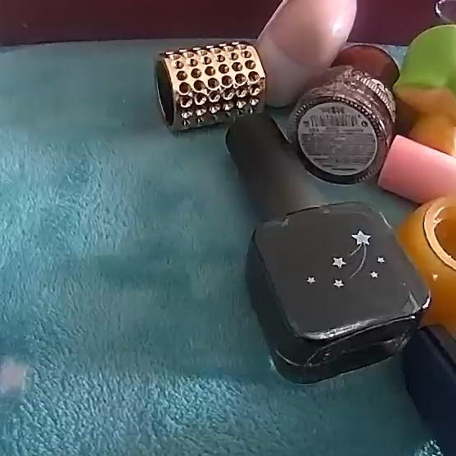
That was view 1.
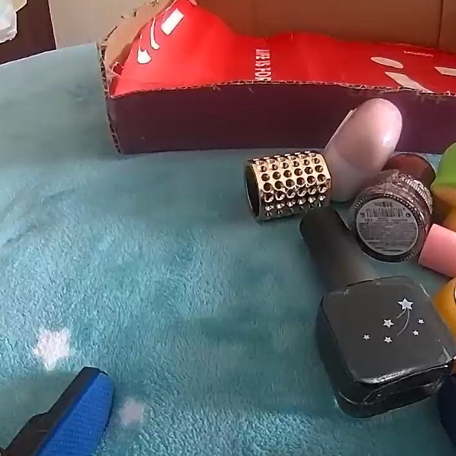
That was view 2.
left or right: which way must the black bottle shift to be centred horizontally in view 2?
Left

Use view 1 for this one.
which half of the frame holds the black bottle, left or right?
Right

